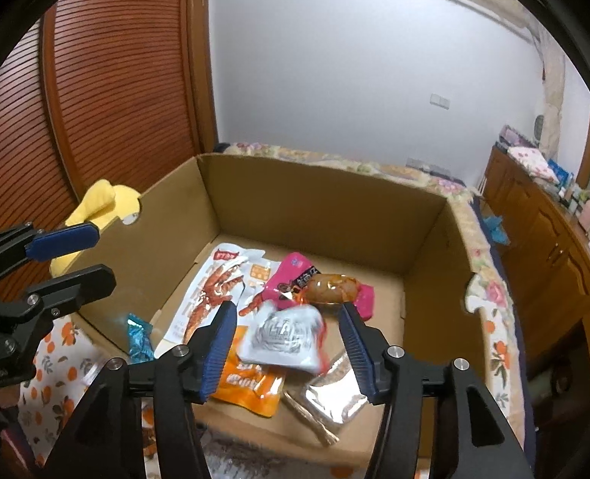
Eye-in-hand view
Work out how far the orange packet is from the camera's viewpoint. 168 millimeters
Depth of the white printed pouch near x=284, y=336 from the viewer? 187 millimeters
